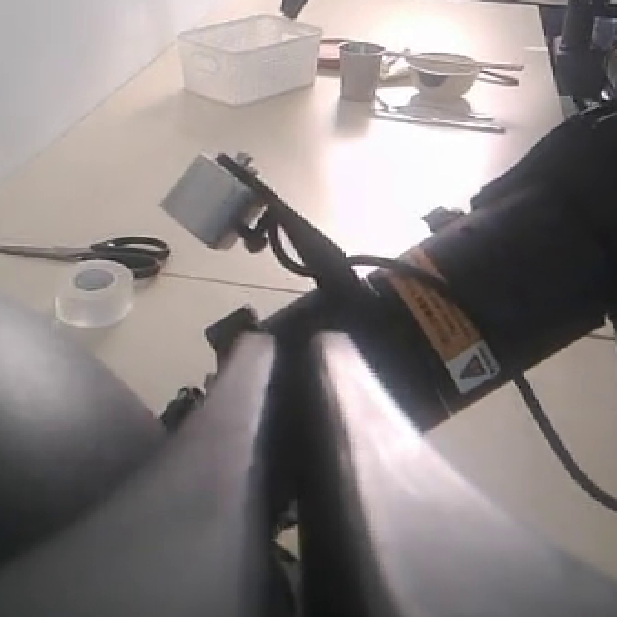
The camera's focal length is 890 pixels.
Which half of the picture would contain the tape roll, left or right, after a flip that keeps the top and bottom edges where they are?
Right.

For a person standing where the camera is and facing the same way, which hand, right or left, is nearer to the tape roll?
Left.

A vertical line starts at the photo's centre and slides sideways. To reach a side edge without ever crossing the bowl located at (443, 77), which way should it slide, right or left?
Left.

